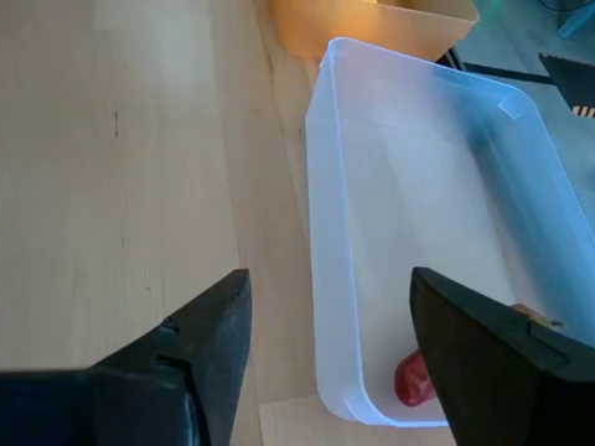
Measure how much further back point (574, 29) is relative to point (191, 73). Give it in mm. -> 2418 mm
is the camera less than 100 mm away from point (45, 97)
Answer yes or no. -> no
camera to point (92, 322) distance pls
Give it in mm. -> 208 mm
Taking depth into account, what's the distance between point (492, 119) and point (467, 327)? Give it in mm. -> 345 mm
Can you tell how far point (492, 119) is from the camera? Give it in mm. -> 369 mm
